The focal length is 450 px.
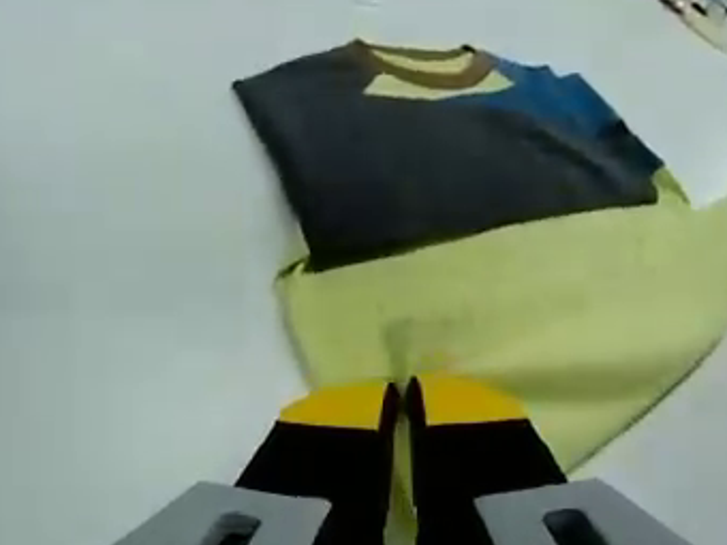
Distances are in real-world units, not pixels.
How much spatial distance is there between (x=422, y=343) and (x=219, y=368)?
8.7 cm

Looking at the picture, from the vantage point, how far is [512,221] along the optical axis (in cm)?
26.5

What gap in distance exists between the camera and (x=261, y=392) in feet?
0.595

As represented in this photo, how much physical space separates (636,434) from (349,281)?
172 mm

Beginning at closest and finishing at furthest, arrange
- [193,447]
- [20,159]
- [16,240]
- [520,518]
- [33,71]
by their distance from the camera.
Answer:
[520,518] < [193,447] < [16,240] < [20,159] < [33,71]

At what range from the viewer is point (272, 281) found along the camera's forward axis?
212 millimetres

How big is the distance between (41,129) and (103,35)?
0.122 metres

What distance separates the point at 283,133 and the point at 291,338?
0.425 ft

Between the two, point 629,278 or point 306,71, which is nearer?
point 629,278

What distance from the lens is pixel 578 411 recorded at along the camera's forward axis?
0.584 ft

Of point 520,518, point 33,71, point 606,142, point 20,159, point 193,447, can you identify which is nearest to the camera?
point 520,518

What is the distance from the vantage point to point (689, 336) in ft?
0.705

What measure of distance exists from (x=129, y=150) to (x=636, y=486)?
1.078 ft

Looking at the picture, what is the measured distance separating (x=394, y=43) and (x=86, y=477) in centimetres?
39.4

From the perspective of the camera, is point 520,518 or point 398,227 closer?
point 520,518

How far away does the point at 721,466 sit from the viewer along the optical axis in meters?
0.191

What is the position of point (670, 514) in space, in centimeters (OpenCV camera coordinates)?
(15.3, 13.9, 17.4)

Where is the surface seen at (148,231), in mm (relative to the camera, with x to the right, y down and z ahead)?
(-107, -16, 209)

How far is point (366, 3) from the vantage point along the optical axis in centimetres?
41.3

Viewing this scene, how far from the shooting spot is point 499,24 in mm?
467

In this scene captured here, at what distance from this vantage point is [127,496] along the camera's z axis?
0.467 feet

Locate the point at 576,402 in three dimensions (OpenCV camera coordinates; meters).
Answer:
(0.091, 0.061, 0.179)

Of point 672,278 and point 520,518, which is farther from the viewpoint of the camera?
point 672,278
